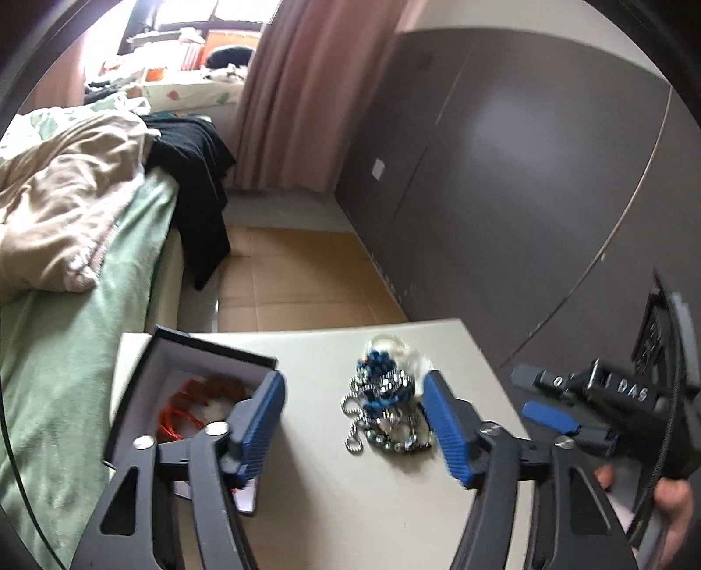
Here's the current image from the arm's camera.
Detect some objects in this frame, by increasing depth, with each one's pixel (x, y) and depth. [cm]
1. beaded bracelet: [193, 391]; 18.1 cm
2. open black box: [170, 358]; 18.4 cm
3. black cloth: [191, 150]; 50.6 cm

